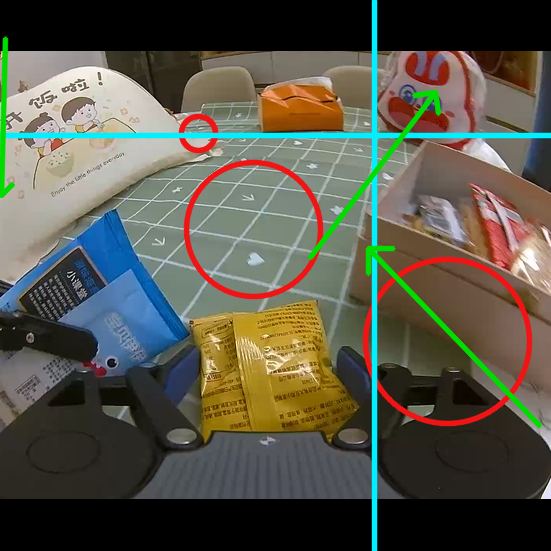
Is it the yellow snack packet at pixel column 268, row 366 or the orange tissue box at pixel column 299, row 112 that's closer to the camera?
the yellow snack packet
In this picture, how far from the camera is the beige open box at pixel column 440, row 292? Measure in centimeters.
14.7 cm
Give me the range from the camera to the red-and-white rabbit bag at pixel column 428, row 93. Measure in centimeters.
37.2 cm
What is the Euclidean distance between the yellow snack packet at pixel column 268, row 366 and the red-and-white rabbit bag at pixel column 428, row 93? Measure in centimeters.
50.5 cm
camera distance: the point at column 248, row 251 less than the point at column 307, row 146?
yes
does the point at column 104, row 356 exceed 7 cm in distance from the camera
yes
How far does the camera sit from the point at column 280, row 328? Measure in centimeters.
13.4 cm
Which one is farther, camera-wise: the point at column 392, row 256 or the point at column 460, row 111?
the point at column 460, row 111
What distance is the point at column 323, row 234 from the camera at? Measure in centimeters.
25.8 cm
